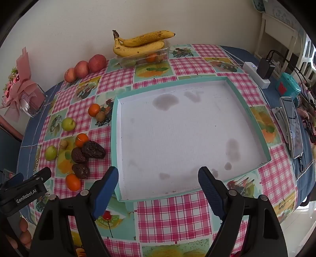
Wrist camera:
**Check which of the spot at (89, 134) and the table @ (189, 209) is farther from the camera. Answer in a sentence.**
Of the spot at (89, 134) and the table @ (189, 209), the one farther from the camera is the spot at (89, 134).

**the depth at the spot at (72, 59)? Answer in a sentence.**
The depth at the spot at (72, 59) is 39.1 cm.

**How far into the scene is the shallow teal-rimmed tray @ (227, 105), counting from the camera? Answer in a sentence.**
In camera coordinates, the shallow teal-rimmed tray @ (227, 105) has a depth of 24.8 cm.

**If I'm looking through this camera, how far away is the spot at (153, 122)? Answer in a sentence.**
The image puts the spot at (153, 122) at a depth of 25.5 cm.

